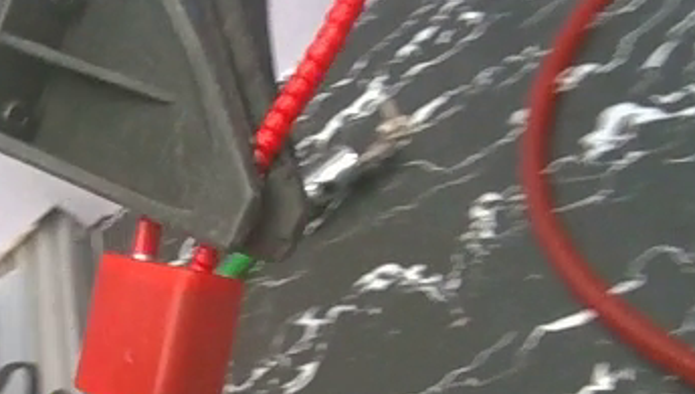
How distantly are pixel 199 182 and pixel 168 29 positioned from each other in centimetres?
3.7

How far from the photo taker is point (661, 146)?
1.579 feet

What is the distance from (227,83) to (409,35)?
1.619ft

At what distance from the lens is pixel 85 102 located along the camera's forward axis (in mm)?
194

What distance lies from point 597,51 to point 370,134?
0.148m

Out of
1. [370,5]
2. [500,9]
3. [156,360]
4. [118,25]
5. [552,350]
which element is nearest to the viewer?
[156,360]

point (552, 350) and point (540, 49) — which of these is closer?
point (552, 350)

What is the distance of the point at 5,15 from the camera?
0.192 meters

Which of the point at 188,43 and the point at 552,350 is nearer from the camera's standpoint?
the point at 188,43

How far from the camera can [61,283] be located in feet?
2.392

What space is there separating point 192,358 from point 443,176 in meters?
0.398

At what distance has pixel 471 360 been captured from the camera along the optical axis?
461 mm

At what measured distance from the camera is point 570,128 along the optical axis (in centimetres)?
52.0

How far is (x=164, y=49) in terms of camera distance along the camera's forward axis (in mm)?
184

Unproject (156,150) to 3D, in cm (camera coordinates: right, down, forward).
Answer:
(-3.9, -1.0, 17.7)

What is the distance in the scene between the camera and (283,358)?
0.533 metres

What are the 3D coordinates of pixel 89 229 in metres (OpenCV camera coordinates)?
(-0.230, 0.027, 0.760)

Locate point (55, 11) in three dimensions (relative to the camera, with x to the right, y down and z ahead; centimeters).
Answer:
(-6.8, -4.3, 20.0)

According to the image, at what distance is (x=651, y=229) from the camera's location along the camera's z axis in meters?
0.454

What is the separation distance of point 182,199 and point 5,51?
0.062m

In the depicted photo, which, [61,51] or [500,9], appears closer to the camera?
[61,51]

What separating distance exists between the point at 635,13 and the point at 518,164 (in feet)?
0.356

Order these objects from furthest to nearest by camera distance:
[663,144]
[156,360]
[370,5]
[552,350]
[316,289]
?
1. [370,5]
2. [316,289]
3. [663,144]
4. [552,350]
5. [156,360]
